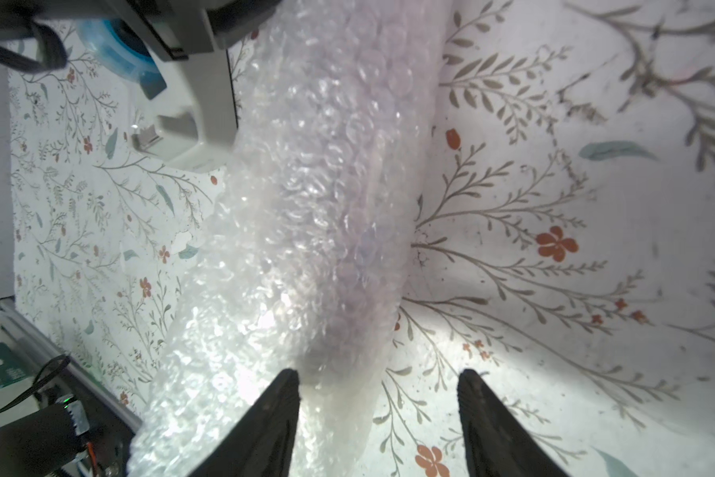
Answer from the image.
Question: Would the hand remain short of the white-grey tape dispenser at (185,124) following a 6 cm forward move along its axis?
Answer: yes

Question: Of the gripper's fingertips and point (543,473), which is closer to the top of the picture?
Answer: the gripper's fingertips

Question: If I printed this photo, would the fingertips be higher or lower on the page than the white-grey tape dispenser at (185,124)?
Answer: lower

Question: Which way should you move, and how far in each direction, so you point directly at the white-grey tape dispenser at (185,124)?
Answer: left 12.0 cm, up 7.1 cm

